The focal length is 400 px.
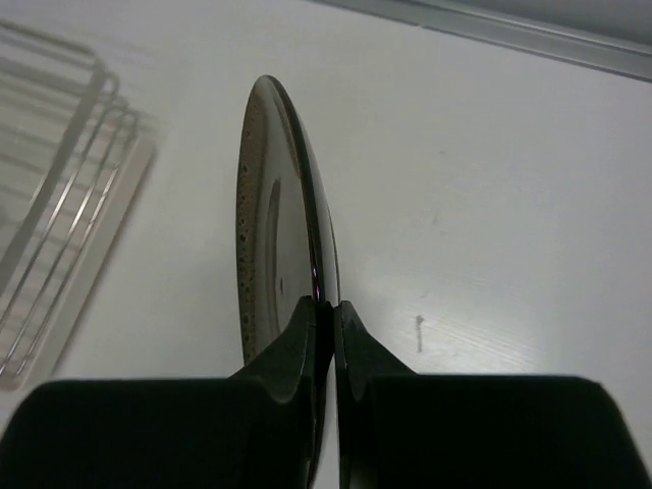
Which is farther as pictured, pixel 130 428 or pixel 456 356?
pixel 456 356

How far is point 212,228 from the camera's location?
0.428 m

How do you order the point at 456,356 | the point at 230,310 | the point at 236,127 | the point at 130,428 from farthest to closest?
1. the point at 236,127
2. the point at 230,310
3. the point at 456,356
4. the point at 130,428

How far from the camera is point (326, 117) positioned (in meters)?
0.440

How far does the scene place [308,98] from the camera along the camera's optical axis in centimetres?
44.7

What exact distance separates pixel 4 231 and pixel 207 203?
0.750ft

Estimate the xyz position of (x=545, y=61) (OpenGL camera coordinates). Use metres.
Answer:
(0.232, 0.206, -0.433)

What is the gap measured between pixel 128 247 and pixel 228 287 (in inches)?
4.84

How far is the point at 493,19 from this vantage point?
0.456 metres

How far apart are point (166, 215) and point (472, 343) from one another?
0.344 metres

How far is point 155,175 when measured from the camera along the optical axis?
17.52 inches

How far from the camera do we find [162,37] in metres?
0.478

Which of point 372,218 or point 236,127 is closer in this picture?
point 372,218

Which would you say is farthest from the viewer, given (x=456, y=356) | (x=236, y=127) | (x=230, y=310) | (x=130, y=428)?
(x=236, y=127)

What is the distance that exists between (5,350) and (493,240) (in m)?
0.502

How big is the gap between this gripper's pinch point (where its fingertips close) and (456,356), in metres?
0.276

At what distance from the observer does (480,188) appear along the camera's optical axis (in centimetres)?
41.1

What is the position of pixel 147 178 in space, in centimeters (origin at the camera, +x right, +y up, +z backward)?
(-20.8, 7.9, -44.6)

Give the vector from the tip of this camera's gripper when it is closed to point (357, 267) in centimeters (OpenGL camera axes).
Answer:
(2.7, 0.4, -25.8)

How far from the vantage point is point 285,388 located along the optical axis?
0.071 metres

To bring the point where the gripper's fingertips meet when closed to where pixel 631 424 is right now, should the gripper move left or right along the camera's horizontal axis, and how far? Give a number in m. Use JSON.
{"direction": "right", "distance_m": 0.027}

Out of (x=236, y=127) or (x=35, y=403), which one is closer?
(x=35, y=403)

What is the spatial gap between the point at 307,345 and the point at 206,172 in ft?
1.253

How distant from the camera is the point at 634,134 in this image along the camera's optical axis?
41.0 centimetres

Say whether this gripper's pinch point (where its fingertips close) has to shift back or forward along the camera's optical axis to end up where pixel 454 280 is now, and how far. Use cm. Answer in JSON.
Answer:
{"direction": "forward", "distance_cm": 24.7}

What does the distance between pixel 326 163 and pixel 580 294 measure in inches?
11.22

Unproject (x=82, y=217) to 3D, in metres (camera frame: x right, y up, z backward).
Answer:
(-0.272, 0.035, -0.430)
